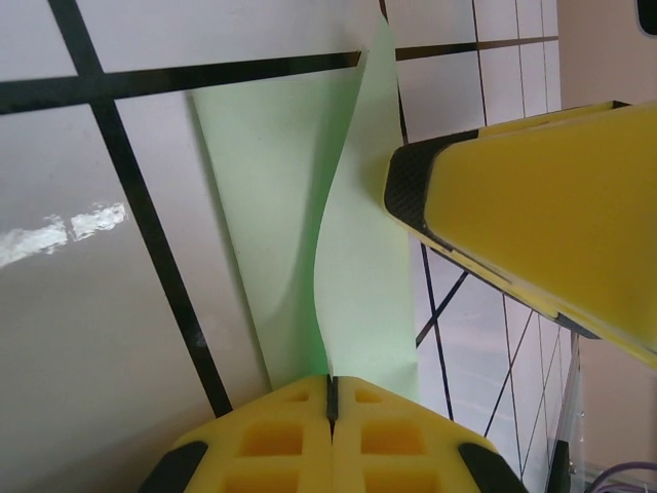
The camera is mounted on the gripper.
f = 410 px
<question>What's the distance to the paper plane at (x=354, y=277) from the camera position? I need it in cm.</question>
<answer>11.0</answer>
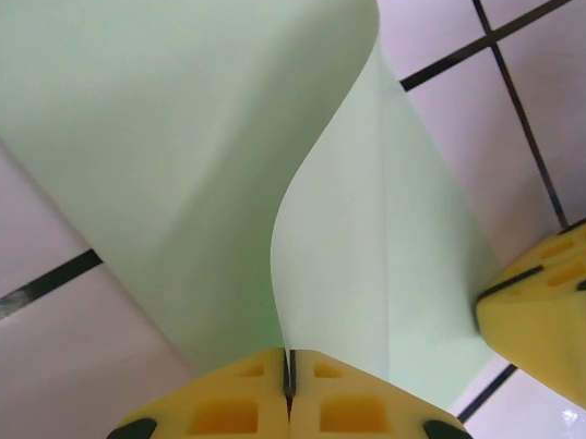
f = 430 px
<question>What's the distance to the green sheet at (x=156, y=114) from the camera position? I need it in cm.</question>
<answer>9.9</answer>
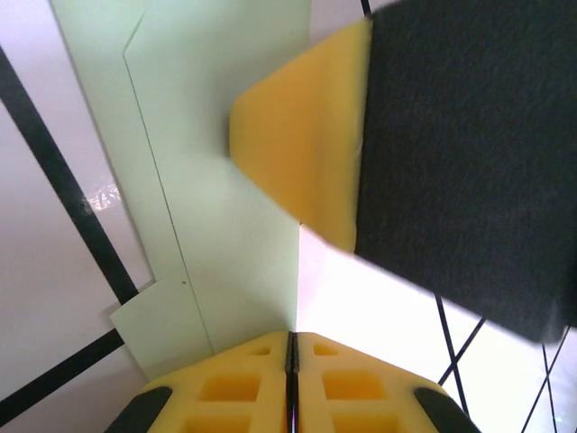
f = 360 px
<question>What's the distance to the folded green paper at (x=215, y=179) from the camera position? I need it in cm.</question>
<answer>8.3</answer>
